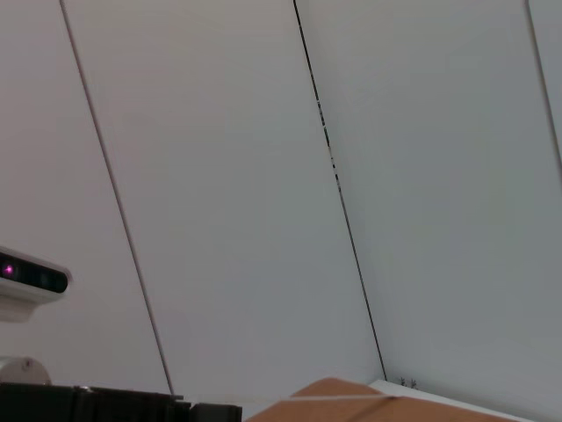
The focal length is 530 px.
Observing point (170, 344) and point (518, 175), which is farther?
point (170, 344)

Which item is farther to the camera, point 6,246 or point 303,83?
point 303,83

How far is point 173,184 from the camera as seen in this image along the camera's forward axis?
85.7cm

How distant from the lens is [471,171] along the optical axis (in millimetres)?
783

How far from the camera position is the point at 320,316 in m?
1.000

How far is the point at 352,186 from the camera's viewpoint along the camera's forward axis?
1.010 meters

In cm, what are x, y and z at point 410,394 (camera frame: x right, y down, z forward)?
(22.2, 32.7, 96.3)

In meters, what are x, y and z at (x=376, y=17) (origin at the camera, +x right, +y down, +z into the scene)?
(0.144, -0.314, 0.862)

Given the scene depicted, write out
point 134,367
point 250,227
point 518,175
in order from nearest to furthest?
1. point 518,175
2. point 134,367
3. point 250,227

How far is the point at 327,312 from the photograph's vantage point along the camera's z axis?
1.009 metres

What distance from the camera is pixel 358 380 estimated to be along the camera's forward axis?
104.4 centimetres

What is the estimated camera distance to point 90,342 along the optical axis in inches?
30.85

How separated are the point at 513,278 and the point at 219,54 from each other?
58.6 cm

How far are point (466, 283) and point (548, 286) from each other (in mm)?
135

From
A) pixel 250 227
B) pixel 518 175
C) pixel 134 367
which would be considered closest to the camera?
pixel 518 175

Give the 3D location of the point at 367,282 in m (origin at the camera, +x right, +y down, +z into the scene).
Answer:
(0.158, 0.138, 1.043)

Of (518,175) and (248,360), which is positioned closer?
(518,175)

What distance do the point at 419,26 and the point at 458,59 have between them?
0.285ft

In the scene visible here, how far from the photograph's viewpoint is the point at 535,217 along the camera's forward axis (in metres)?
0.718

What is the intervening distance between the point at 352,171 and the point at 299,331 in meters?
0.312

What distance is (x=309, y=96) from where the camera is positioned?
3.296 feet

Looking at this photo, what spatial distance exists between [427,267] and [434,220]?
0.294ft

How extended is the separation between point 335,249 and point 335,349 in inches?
7.49
